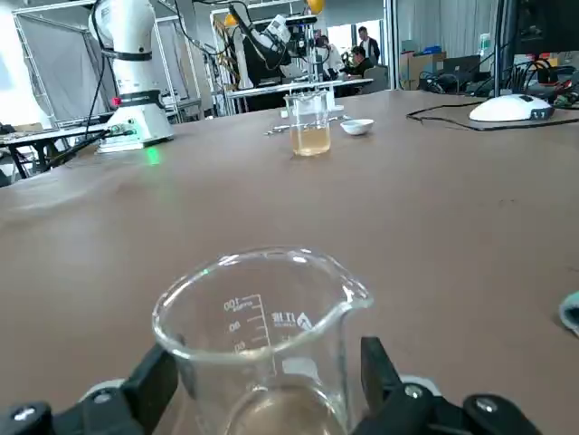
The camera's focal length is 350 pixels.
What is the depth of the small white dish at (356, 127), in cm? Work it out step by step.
True size ~ 5.7 cm
Opposite edges: (342, 128), (371, 126)
Apparent size = sqrt((371 - 342)**2 + (128 - 126)**2) = 29 px
Depth = focal length * true size / apparent size = 350 * 5.7 / 29 = 68.8 cm
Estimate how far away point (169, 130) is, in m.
1.10
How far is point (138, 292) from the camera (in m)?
0.26
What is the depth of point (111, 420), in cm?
8.4
